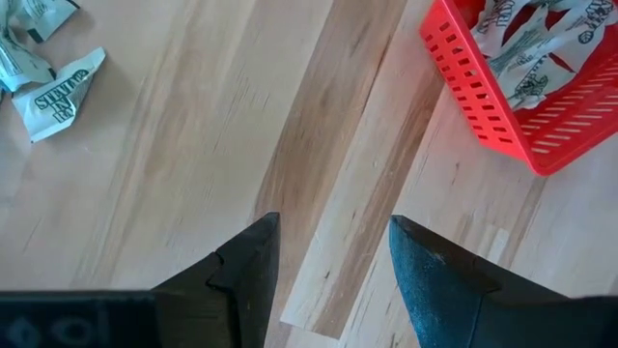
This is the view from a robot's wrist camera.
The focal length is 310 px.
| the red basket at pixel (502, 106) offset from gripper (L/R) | right by 8.5 cm |
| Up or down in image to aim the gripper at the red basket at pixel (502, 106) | up |
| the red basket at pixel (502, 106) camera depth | 15.5 cm |
